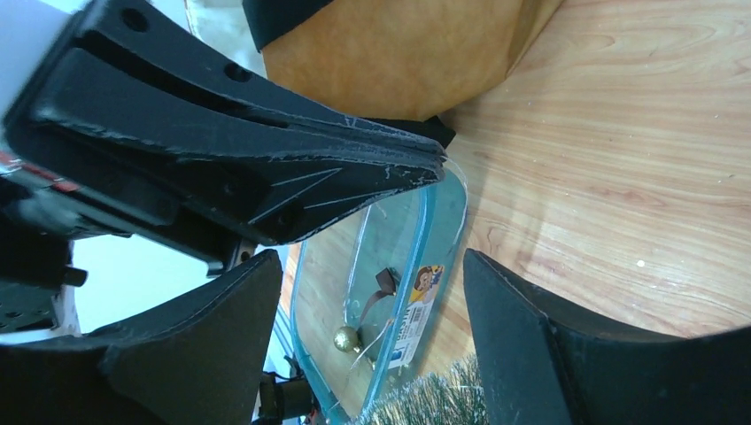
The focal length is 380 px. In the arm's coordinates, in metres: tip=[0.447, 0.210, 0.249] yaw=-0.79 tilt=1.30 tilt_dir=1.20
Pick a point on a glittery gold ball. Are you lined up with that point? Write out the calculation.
Glittery gold ball: at (345, 336)
Spot straight below the gripper: (630, 268)
Error right in the picture ~ -0.382 m
Error up in the picture ~ -0.084 m
Picture right, in the arm's axes = (cos(yaw), sin(yaw)) = (cos(-0.79), sin(-0.79)) = (0.704, -0.710)
Picture up, in the arm's axes = (-sin(yaw), cos(yaw)) = (0.710, 0.704)
Move = error right * picture right + error up * picture up = -0.382 * (0.704, -0.710) + (-0.084) * (0.710, 0.704) = (-0.329, 0.212) m
New position = tip + move = (0.447, 0.210) + (-0.329, 0.212) = (0.118, 0.422) m
Distance to move = sqrt((-0.329)**2 + 0.212**2) = 0.391 m
Lined up (within 0.02 m)? 0.391 >= 0.02, so no
